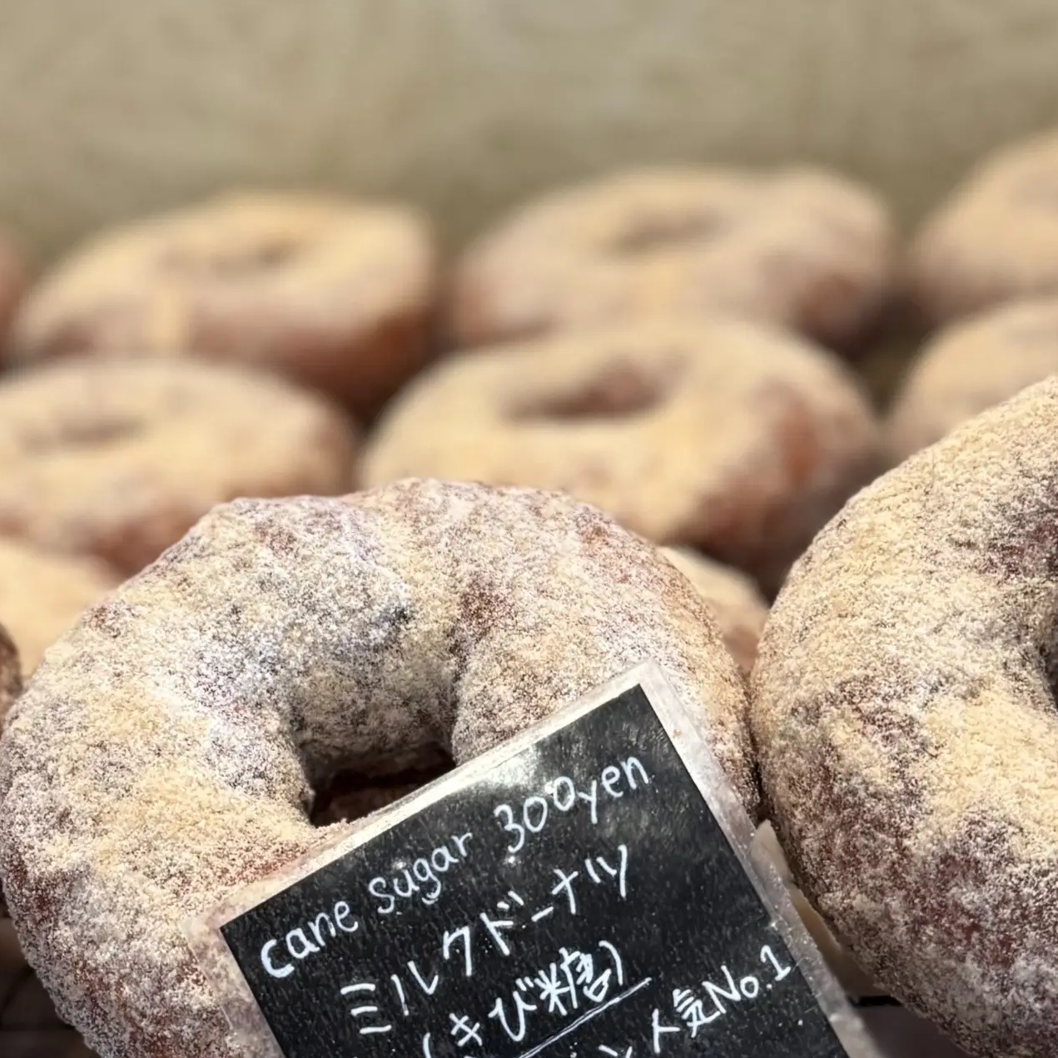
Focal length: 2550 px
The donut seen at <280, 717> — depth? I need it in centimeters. 32 cm
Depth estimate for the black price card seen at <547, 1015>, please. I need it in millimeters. 277 mm
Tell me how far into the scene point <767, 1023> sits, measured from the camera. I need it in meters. 0.28 m
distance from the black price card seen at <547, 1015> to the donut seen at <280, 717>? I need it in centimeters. 6 cm
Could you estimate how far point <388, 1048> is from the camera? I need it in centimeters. 28 cm
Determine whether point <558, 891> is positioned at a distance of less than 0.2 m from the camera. no
